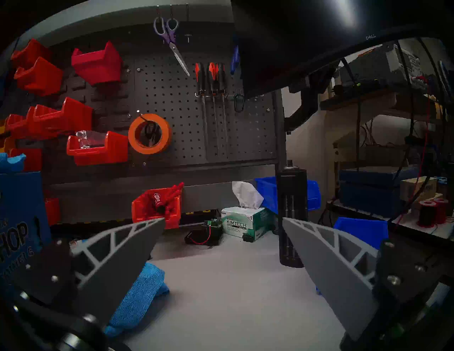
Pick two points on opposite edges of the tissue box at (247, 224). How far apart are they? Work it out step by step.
Actual size ≈ 15.5 cm
Endpoints: (222, 223), (272, 225)
Size in pixels = sqrt((272 - 222)^2 + (225 - 223)^2) = 50 px
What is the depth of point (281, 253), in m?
0.347
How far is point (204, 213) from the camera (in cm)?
56.4
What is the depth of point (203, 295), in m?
0.277
